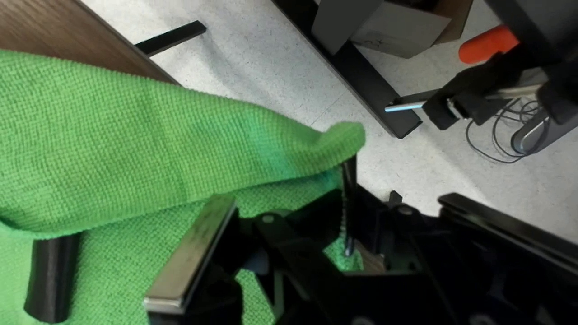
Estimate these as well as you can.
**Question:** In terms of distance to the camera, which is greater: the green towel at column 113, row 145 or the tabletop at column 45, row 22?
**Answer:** tabletop

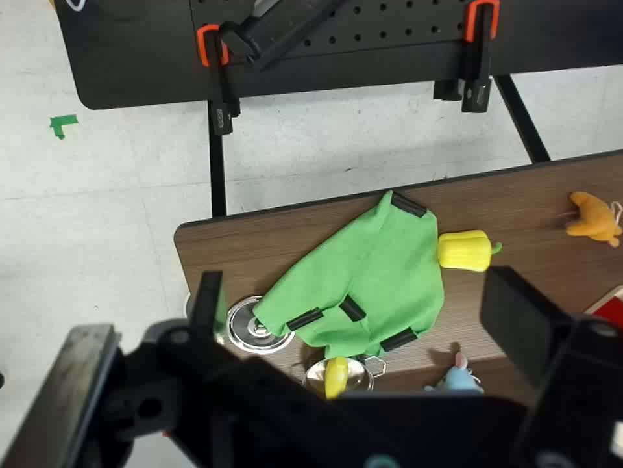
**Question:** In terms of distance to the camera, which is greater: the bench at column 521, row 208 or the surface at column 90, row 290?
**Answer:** surface at column 90, row 290

